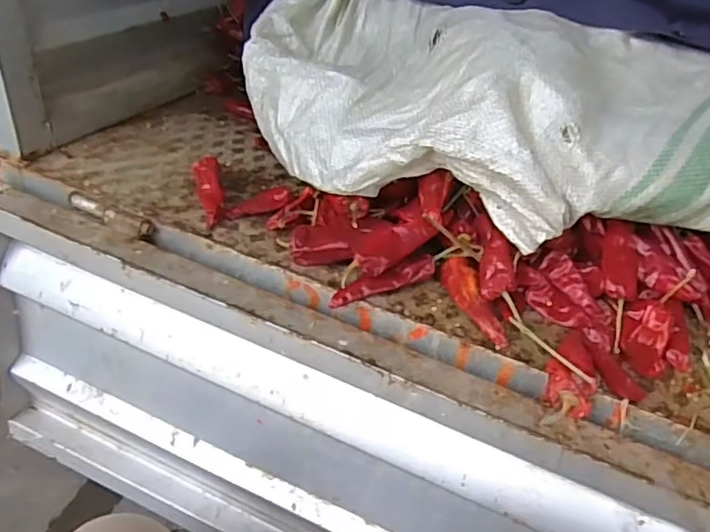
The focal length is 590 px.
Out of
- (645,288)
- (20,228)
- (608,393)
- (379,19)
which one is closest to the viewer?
(608,393)

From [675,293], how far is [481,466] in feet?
0.680

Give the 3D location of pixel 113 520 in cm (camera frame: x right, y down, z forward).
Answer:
(-16.9, 17.9, 42.6)

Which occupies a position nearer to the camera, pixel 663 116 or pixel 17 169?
pixel 663 116

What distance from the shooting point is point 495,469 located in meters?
0.447

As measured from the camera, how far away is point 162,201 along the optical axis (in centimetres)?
55.9

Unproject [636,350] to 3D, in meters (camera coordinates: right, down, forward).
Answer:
(0.215, 0.065, 0.442)

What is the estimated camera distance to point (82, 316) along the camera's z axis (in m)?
0.562

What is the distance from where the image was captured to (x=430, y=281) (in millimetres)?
514

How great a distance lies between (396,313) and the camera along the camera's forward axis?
18.55 inches

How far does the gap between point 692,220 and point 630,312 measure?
3.96 inches

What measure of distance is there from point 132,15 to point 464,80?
1.461 ft

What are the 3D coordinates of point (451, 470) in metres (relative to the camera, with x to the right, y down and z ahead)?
(0.075, 0.158, 0.453)

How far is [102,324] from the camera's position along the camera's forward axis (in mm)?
554

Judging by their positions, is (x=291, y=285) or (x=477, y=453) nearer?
(x=477, y=453)

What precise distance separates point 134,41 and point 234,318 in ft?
1.453

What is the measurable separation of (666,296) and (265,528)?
435 mm

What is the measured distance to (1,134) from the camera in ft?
1.904

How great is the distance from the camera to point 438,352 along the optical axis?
0.468 meters

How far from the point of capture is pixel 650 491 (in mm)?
376

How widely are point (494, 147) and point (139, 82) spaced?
1.688ft

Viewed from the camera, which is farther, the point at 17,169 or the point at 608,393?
the point at 17,169

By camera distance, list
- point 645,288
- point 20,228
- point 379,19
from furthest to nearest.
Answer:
point 379,19
point 20,228
point 645,288
